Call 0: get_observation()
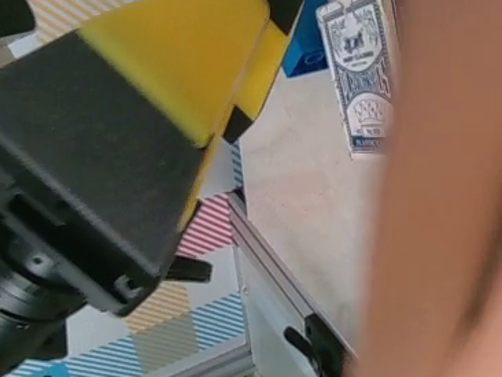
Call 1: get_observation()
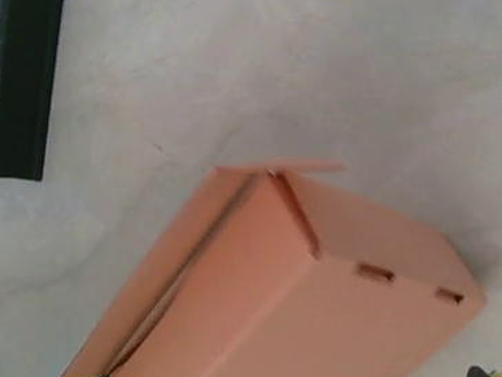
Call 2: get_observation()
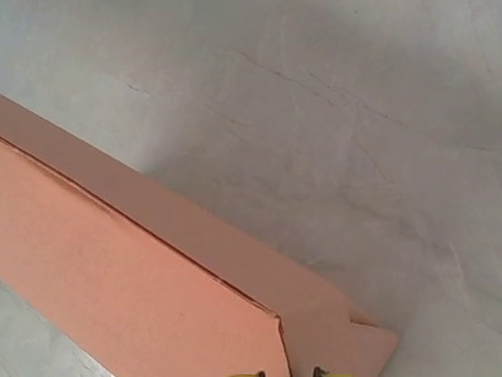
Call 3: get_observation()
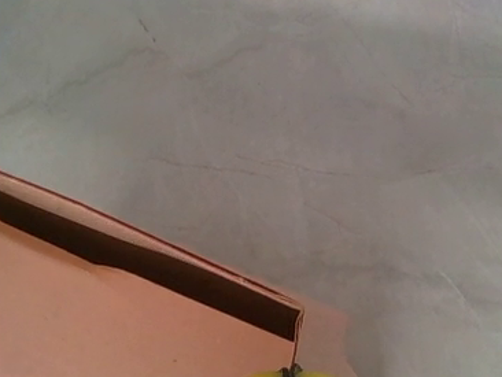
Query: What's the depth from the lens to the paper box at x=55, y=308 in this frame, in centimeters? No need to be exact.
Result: 15
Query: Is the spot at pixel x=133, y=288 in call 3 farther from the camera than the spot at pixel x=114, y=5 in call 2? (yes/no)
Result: no
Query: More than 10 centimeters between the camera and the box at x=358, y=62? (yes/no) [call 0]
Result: yes
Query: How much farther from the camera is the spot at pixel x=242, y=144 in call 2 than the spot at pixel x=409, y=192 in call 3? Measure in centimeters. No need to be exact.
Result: 4
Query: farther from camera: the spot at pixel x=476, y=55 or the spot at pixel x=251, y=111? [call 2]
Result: spot at pixel x=251, y=111
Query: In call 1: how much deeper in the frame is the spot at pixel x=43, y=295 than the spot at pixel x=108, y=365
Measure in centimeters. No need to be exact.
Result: 23
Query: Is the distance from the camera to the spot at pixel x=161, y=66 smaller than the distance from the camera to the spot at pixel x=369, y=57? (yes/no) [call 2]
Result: no
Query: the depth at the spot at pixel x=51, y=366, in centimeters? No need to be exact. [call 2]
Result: 28
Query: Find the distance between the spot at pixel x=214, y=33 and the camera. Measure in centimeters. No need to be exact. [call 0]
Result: 12
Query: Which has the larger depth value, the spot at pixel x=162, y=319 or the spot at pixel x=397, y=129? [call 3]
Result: spot at pixel x=397, y=129
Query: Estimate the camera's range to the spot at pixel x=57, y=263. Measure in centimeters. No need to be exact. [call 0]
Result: 14
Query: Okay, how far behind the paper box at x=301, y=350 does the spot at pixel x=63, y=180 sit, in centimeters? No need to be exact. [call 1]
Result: 25
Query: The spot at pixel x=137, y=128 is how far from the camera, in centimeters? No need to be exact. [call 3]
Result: 28
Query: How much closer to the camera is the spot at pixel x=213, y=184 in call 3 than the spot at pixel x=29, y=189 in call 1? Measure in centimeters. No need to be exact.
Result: 20
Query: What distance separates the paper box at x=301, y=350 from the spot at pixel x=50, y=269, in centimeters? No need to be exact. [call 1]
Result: 31
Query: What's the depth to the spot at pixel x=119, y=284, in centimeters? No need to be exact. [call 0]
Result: 14
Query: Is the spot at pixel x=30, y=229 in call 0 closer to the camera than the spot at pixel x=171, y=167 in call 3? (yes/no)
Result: yes
